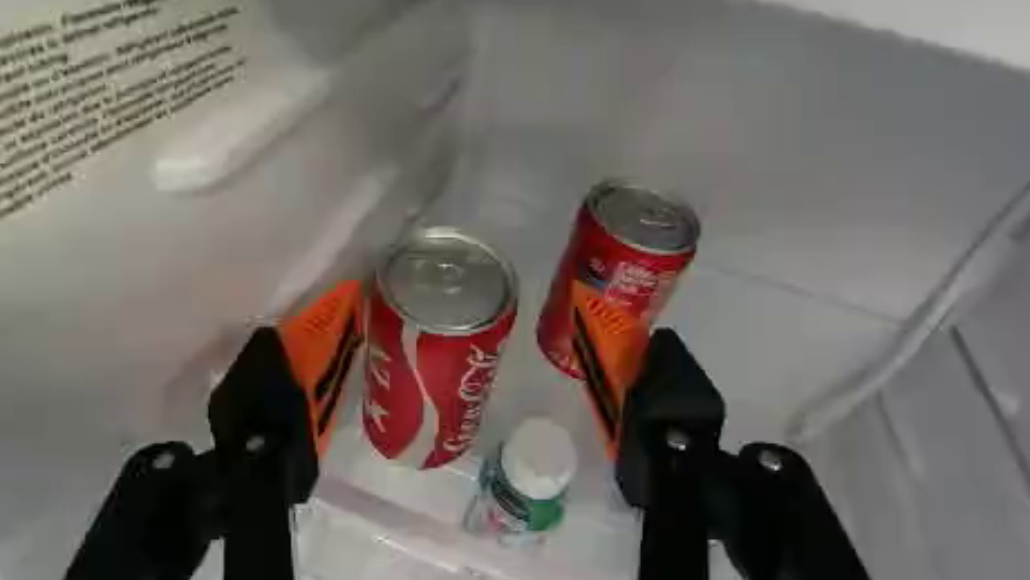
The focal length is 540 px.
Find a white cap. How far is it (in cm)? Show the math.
Pixel: (540, 457)
Edge pixels: (512, 485), (565, 433)
Span in the image = √((565 - 512)² + (485 - 433)²) = 74 px
True span ≈ 4.1 cm
Depth = focal length × true span / span in the image = 540 × 4.1 / 74 = 29.9 cm
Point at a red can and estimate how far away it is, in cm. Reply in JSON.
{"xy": [446, 290], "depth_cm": 20.1}
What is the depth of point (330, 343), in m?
0.160
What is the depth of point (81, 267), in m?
0.116
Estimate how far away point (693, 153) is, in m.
0.380
